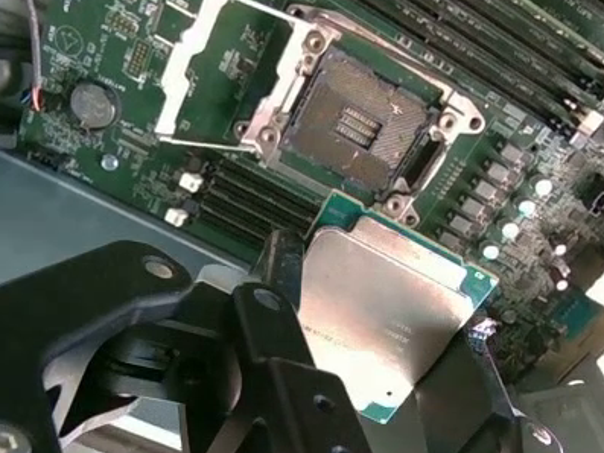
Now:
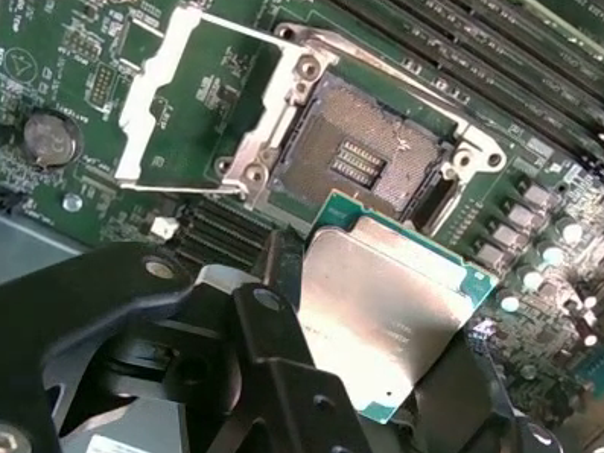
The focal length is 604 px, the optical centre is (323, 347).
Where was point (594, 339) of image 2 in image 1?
[565, 284]
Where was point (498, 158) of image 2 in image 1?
[478, 122]
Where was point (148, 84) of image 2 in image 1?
[184, 51]
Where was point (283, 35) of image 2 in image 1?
[294, 14]
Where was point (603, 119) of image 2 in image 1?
[567, 87]
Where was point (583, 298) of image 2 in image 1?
[554, 247]
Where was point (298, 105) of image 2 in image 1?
[306, 75]
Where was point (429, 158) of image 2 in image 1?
[419, 122]
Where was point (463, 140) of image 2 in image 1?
[447, 105]
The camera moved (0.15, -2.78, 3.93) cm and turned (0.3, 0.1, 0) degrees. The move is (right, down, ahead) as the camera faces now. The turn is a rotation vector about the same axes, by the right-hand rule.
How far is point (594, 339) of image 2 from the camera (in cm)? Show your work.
Match in image 1: (565, 284)
Lens distortion: small
Corrected for the turn = (565, 284) rotated by (-0.3, -0.1, 0) degrees = (564, 287)
Parallax in y = 287 - 339 = -52 px
Pixels from centre = 287 - 347 = -60 px
Depth = (focal length * move down - pixels from centre * move ahead) / parallax = (604 * (-2.78) - (-60) * 3.93) / (-52) = (-1679.12 - (-235.8)) / (-52) = -1443.32 / (-52) = 27.8 cm
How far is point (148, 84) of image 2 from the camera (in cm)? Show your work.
Match in image 1: (184, 51)
Lens distortion: small
Corrected for the turn = (184, 51) rotated by (-0.3, -0.1, 0) degrees = (183, 55)
Parallax in x = 183 - 148 = 35 px
Pixels from centre = 183 - 323 = -140 px
Depth = (focal length * move right - pixels from centre * move ahead) / parallax = (604 * 0.15 - (-140) * 3.93) / 35 = (90.6 - (-550.2)) / 35 = 640.8 / 35 = 18.3 cm
